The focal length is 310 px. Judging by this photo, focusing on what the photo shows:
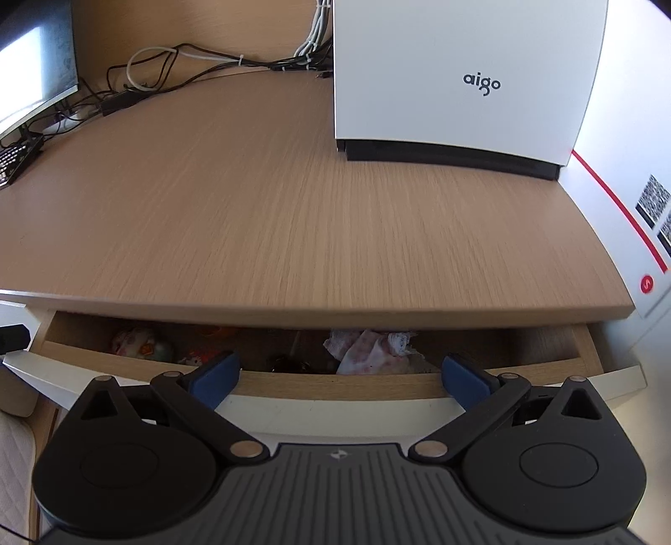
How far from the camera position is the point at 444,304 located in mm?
149

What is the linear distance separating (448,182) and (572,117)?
0.134m

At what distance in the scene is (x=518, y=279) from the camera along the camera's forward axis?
0.159 meters

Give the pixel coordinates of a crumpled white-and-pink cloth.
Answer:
(369,346)

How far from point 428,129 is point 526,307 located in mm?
150

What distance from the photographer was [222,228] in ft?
0.609

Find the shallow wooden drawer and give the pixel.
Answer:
[348,380]

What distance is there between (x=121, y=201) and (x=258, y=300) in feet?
0.601

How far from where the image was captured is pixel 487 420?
6.4cm

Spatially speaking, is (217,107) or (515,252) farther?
(217,107)

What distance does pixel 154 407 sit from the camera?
0.244ft

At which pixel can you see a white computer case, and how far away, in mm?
(461,76), 174 mm

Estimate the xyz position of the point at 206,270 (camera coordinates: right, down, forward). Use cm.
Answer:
(-7.6, -0.9, 16.4)

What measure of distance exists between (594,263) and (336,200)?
190 millimetres

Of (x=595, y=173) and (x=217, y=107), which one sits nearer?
(x=595, y=173)

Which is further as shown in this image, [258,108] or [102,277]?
[258,108]

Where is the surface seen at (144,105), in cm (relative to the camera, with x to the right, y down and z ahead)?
(-37.6, -34.3, 43.3)

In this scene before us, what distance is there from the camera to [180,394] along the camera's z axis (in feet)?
0.244

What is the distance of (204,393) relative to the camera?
0.313 ft

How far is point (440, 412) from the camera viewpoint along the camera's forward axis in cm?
12.2
